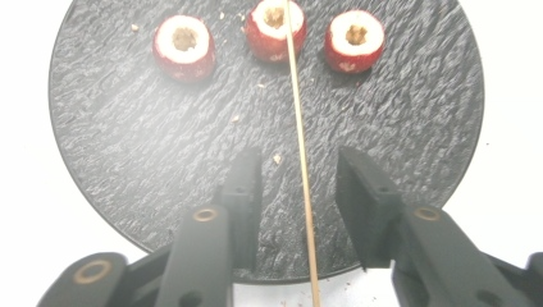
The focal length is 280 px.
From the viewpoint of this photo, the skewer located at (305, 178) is 12.7 centimetres away.
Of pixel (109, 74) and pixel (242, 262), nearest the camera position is pixel (242, 262).
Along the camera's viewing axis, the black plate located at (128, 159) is 12.4 centimetres out.
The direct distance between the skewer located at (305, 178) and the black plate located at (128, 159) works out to 8.0 centimetres.
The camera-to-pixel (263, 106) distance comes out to 14.1 centimetres.
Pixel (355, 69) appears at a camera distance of 13.8 centimetres.
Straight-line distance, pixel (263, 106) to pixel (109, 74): 7.7 centimetres.
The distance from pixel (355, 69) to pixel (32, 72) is 17.6 centimetres.
